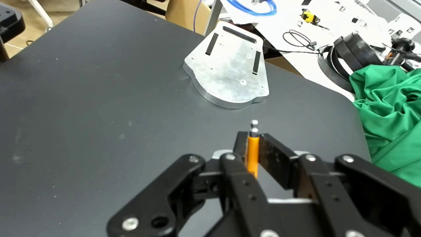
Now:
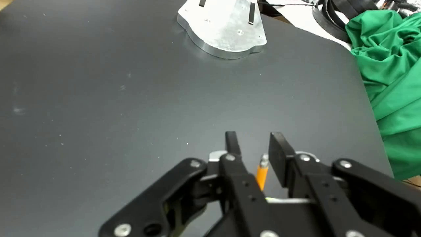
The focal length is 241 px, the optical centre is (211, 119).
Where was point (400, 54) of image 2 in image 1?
[403, 112]
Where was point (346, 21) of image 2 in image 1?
[350, 73]
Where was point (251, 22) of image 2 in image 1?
[255, 72]
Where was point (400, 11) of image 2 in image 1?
[405, 62]
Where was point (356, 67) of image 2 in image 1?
[358, 118]
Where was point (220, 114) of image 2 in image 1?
hidden
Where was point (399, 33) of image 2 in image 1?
[402, 90]
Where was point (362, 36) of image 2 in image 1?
[366, 89]
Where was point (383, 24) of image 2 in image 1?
[386, 80]
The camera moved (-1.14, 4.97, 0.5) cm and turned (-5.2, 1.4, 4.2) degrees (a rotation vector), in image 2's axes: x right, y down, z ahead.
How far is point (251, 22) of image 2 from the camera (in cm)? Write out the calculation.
Match in image 1: (255, 72)
Lens distortion: small
With the camera's turn undone = (255, 72) rotated by (5.2, -1.4, -4.2) degrees = (245, 46)
Parallax in y = 46 - 22 = 24 px
Pixels from centre = 46 - 119 = -73 px
Depth = (focal length * move down - pixels from centre * move ahead) / parallax = (241 * 4.97 - (-73) * 0.5) / 24 = (1197.77 - (-36.5)) / 24 = 1234.27 / 24 = 51.4 cm
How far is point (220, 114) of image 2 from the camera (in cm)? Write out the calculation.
Match in image 1: hidden, so can't triangulate
Depth by eye ~ 38.1 cm
